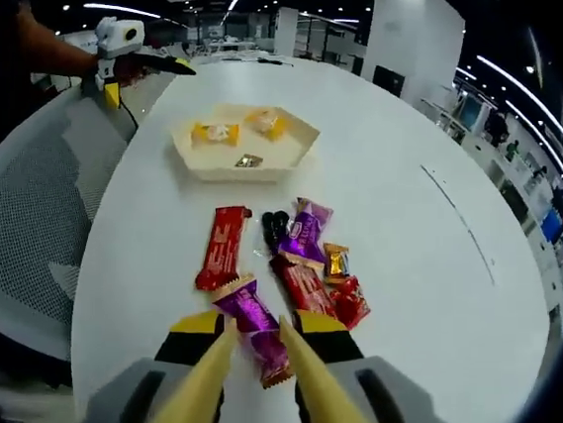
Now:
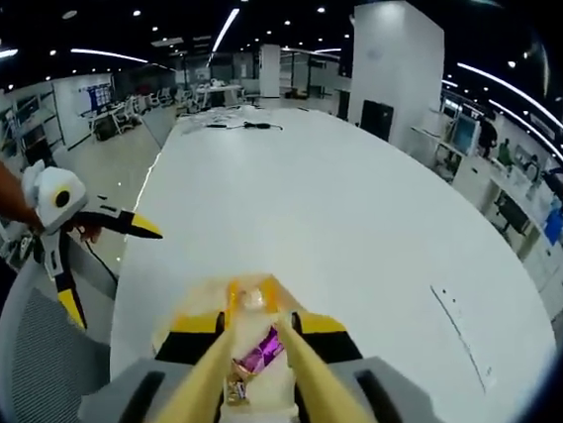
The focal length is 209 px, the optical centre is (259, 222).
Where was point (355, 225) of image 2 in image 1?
[352, 115]
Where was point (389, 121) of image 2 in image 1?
[399, 88]
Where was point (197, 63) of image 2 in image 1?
[211, 21]
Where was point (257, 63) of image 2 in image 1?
[273, 25]
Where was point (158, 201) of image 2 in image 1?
[181, 91]
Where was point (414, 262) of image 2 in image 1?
[405, 146]
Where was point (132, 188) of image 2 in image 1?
hidden
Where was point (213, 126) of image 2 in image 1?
[229, 59]
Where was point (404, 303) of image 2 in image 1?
[397, 161]
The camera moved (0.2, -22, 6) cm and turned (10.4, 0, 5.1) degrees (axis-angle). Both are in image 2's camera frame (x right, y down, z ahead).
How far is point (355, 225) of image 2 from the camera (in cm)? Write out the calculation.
Same point in image 1: (352, 115)
Lens distortion: too large to triangulate
Estimated depth ≈ 44.0 cm
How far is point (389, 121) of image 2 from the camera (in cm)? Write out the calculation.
Same point in image 1: (399, 88)
Lens distortion: too large to triangulate
Estimated depth ≈ 204.3 cm
